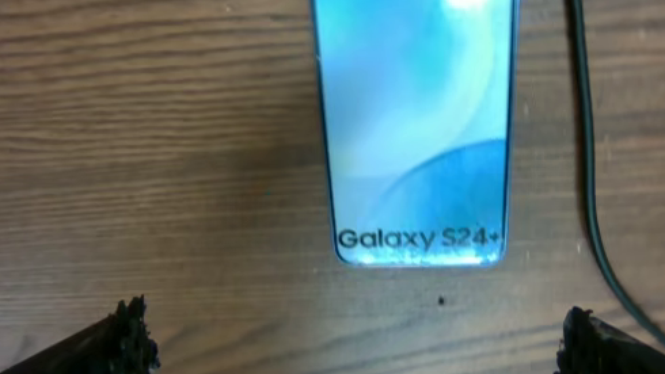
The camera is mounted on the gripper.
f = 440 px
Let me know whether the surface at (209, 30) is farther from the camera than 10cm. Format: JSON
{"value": true}

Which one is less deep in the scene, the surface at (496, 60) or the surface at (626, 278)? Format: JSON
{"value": "surface at (496, 60)"}

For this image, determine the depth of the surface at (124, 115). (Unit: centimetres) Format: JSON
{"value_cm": 20.0}

